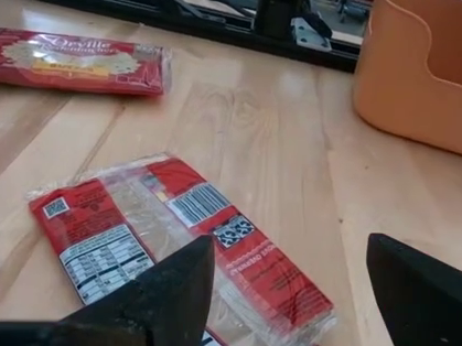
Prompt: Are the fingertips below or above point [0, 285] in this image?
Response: above

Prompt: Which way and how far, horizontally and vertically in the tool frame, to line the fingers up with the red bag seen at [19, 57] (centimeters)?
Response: 21.3 centimeters left, then 5.3 centimeters up

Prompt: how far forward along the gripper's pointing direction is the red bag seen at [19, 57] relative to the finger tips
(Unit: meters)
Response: about 0.226 meters

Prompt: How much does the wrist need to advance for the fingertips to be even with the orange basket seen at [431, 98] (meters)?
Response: about 0.254 meters

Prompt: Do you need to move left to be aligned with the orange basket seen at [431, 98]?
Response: no

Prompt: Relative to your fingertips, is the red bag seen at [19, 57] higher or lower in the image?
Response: higher

